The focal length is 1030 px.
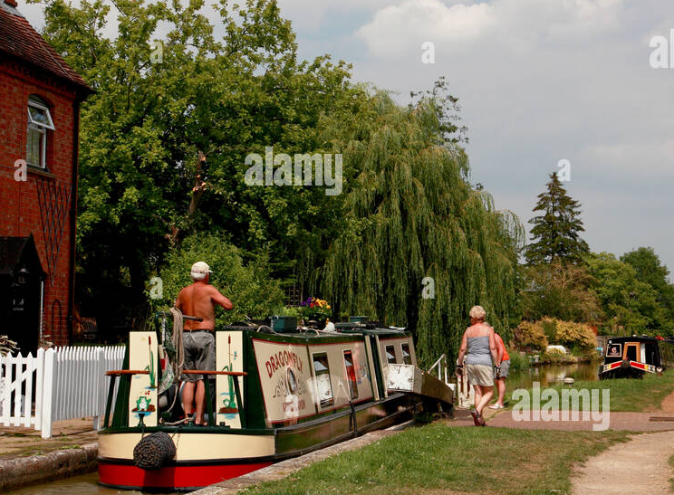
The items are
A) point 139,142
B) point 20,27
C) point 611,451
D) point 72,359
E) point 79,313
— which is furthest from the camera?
point 79,313

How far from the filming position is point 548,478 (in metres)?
9.69

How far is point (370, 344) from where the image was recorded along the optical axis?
15490mm

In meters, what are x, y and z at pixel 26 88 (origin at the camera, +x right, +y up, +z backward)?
(-5.51, 2.83, -17.96)

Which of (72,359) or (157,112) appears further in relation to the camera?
(157,112)

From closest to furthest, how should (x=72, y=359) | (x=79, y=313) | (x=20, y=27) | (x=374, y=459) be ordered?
1. (x=374, y=459)
2. (x=72, y=359)
3. (x=20, y=27)
4. (x=79, y=313)

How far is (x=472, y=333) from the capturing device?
14366 millimetres

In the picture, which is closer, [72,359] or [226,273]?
[72,359]

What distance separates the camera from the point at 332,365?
44.6ft

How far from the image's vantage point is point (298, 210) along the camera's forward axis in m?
24.3

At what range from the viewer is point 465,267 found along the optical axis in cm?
2624

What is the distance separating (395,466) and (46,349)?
249 inches

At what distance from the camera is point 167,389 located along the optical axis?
10.8 meters

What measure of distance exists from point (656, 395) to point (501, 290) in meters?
4.67

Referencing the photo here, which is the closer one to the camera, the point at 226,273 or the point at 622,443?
the point at 622,443

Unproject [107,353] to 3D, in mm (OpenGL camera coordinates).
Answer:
(-3588, -1655, -15973)

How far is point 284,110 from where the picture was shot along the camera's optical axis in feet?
81.0

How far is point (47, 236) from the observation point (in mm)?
18546

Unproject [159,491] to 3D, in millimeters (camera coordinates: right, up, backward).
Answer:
(-1826, -2517, -10599)

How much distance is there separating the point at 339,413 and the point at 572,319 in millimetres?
56830

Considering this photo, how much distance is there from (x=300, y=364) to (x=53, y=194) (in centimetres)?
845

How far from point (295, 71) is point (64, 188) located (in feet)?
27.3

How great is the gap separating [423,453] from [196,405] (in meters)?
2.47
